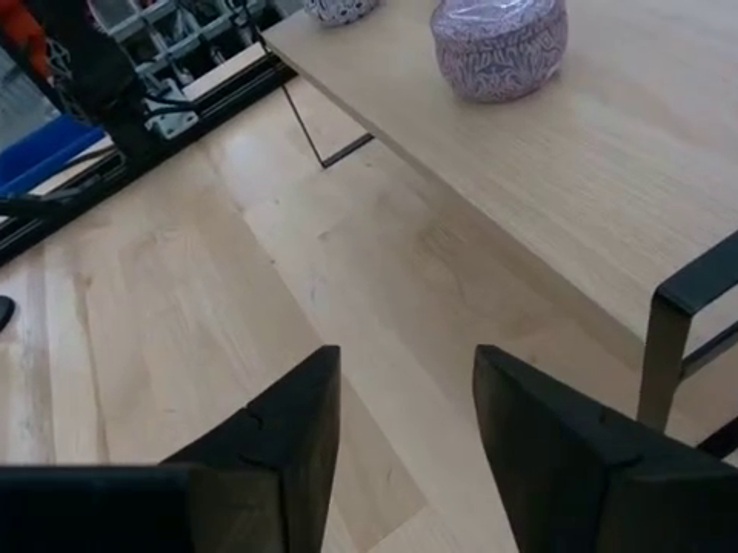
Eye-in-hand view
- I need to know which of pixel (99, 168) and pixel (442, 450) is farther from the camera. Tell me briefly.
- My answer is pixel (99, 168).
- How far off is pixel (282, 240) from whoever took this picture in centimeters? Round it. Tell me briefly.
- Looks like 47 centimeters.
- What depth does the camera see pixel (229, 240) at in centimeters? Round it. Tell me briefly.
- 50 centimeters from the camera.
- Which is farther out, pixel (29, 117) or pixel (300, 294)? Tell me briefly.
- I think pixel (29, 117).
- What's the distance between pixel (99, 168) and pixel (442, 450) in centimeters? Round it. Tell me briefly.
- About 62 centimeters apart.
